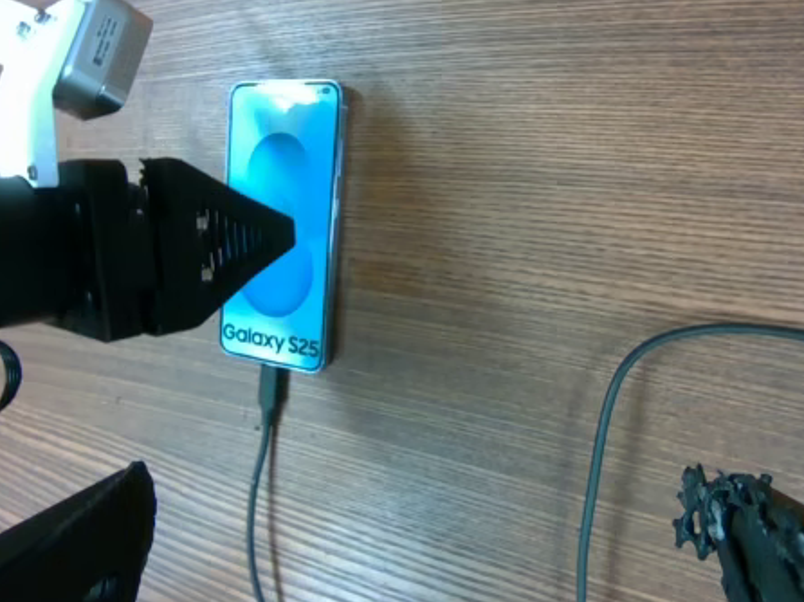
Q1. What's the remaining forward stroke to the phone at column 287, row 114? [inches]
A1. 9.2 inches from the fingertips.

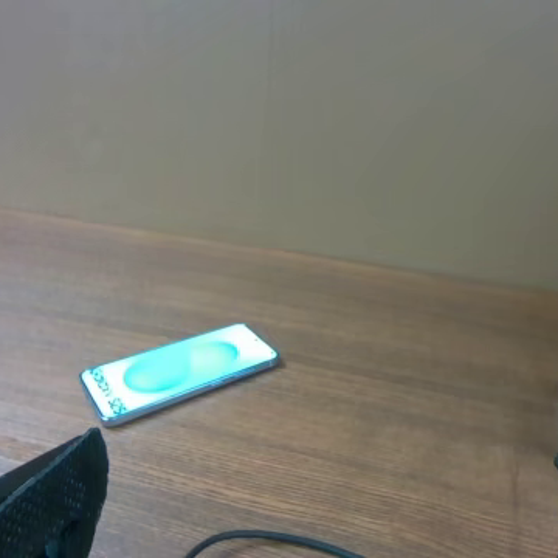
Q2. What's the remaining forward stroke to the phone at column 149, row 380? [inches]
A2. 9.7 inches from the fingertips.

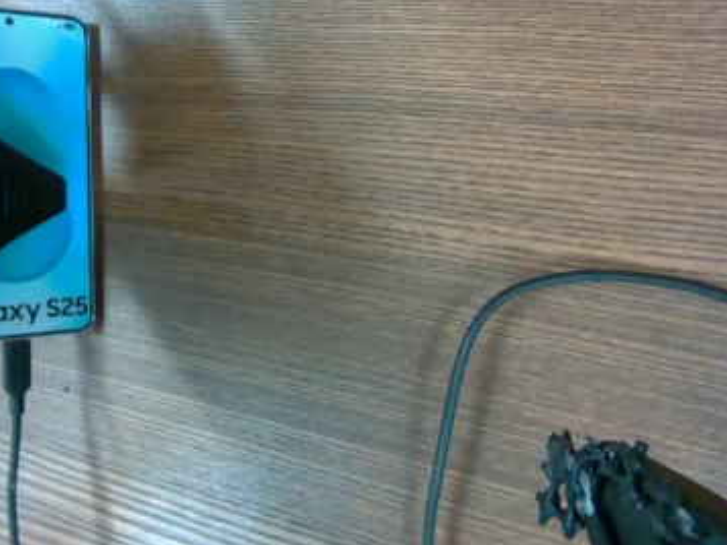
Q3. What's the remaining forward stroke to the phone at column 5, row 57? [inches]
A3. 7.7 inches from the fingertips.

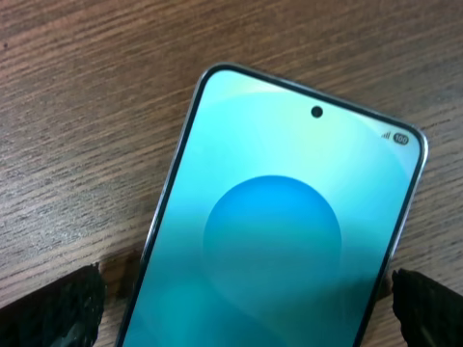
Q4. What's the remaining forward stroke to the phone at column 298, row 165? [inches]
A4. 0.6 inches from the fingertips.

